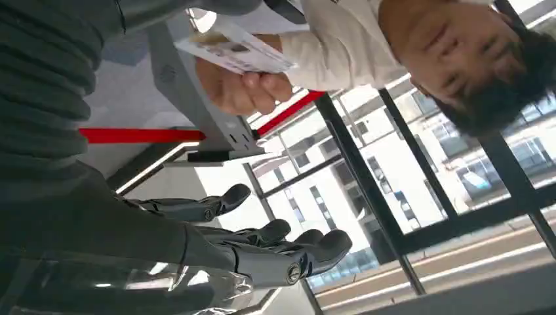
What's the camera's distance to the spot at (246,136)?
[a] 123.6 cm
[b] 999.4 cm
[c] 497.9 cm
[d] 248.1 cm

a

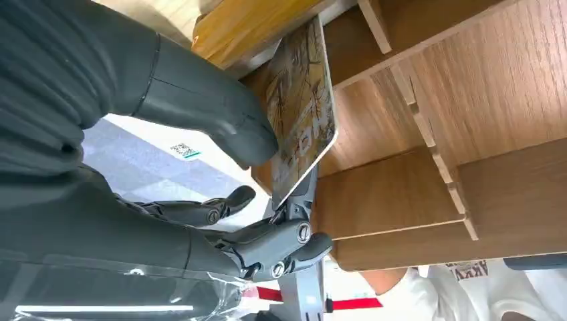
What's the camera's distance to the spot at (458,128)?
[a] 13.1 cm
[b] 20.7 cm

b

